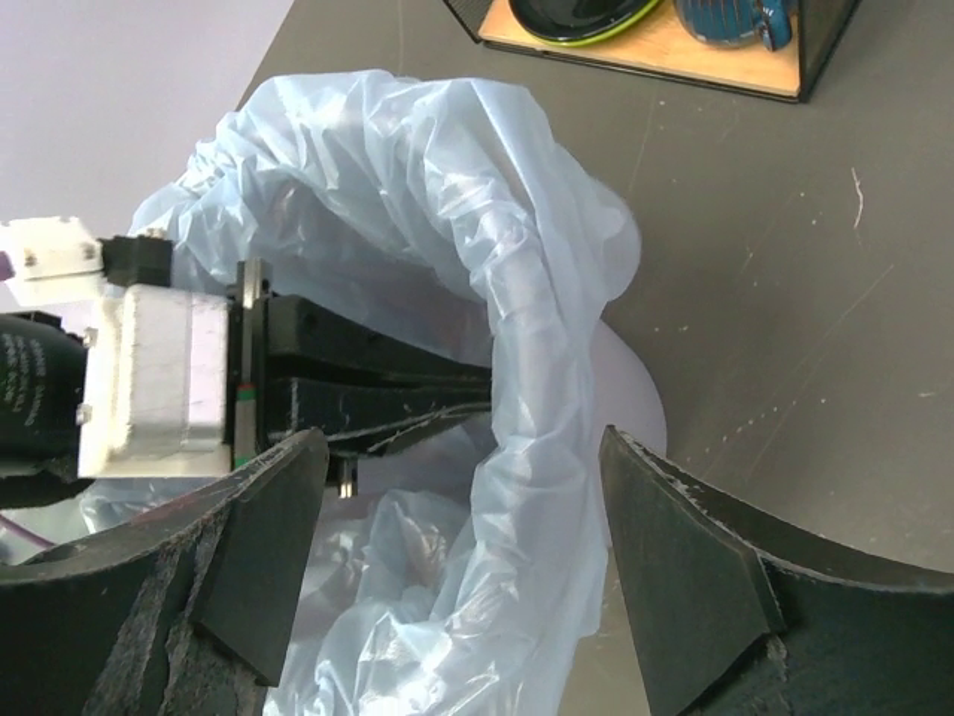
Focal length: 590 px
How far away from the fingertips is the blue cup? 37.3 cm.
